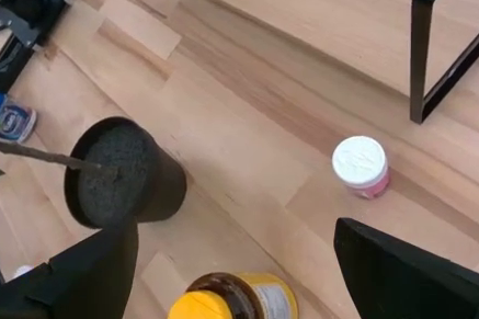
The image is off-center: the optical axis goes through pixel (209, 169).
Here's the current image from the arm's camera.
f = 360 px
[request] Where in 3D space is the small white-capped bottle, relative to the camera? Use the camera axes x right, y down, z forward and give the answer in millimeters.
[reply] (116, -1, 269)
